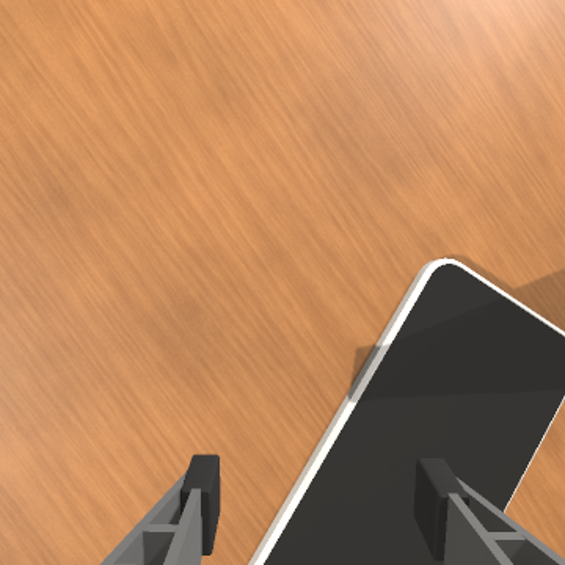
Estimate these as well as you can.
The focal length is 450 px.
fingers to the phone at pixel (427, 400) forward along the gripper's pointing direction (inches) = 2.2
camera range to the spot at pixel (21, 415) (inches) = 5.9
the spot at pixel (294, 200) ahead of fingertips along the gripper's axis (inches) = 2.8
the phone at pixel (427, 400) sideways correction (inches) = right: 1.7
